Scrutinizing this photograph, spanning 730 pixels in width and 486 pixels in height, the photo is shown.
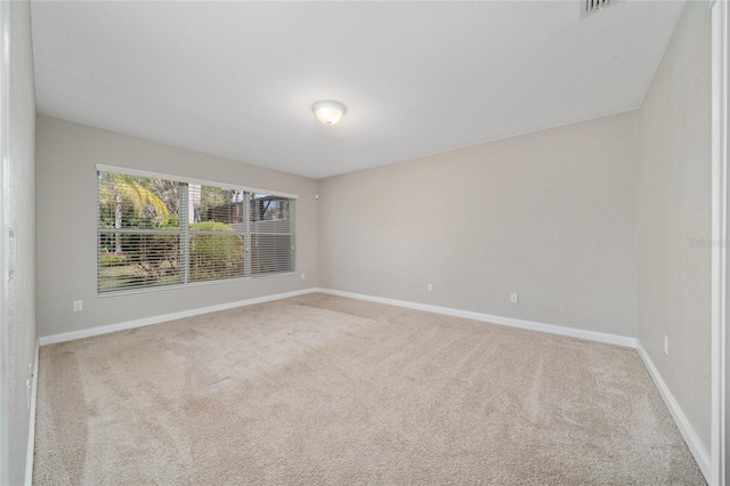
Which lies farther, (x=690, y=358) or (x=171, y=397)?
(x=171, y=397)

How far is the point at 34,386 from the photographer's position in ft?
6.84

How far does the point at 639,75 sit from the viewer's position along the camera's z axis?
2365 millimetres

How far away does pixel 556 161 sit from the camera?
3385 mm

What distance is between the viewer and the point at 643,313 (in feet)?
8.81

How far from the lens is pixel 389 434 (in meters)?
1.67

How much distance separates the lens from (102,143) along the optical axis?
3.43 metres

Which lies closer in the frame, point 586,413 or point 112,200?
point 586,413

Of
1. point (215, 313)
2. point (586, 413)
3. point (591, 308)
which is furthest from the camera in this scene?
point (215, 313)

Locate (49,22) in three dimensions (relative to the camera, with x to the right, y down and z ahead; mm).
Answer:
(-1973, -1381, 1781)

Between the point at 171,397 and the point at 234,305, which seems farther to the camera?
the point at 234,305

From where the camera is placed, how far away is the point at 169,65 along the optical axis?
7.27 feet

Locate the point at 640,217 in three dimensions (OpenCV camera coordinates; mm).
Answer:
(2706, -252, 2797)

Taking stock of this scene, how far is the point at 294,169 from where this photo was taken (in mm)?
5320

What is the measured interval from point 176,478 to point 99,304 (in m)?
3.06

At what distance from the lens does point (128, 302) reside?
361 cm

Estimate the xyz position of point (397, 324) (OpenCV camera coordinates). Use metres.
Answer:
(0.43, 1.08, 3.78)

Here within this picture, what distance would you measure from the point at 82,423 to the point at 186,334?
165 centimetres

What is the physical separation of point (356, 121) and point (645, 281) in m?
3.26

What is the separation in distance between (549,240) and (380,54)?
112 inches

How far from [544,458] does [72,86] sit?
4428mm

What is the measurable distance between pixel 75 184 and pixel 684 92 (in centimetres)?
542

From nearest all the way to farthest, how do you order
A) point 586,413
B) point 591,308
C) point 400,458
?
1. point 400,458
2. point 586,413
3. point 591,308
